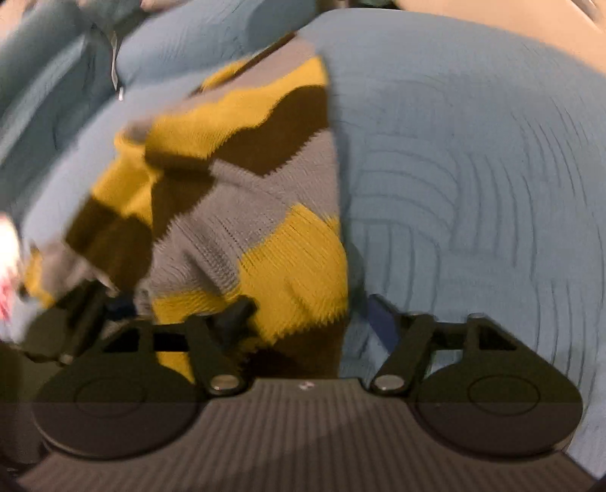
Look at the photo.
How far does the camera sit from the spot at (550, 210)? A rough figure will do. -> Approximately 14 centimetres.
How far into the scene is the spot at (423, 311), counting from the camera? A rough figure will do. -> Roughly 13 centimetres.
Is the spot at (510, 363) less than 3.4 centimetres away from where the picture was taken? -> no
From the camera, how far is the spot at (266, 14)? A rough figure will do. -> It's about 38 centimetres away.
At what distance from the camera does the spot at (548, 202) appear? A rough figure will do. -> Roughly 14 centimetres.
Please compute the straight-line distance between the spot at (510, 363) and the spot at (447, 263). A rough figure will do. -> I'd say 9 centimetres.
